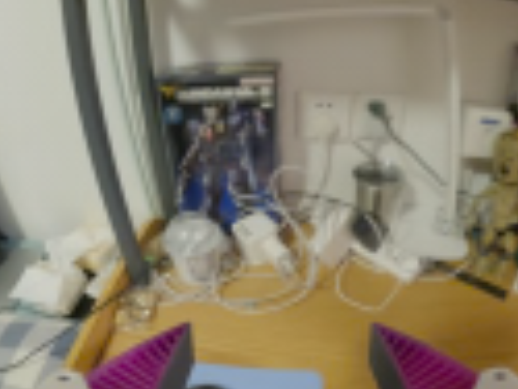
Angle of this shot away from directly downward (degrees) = 57
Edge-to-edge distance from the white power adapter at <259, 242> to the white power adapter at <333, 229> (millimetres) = 35
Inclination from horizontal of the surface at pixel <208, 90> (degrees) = 86
